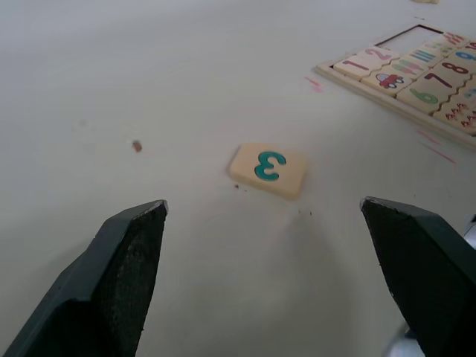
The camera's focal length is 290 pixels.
**Question:** For my lab report, what is the width of the tile at column 273, row 170? Tell me briefly.
**Answer:** 1.4 inches

**Question:** How far is the tile at column 273, row 170 from me, looking through this camera? Tell me briefly.
**Answer:** 5.8 inches, roughly.

**Question:** How far back from the lens is the puzzle board? Tell me briefly.
**Answer:** Somewhere near 8.8 inches.

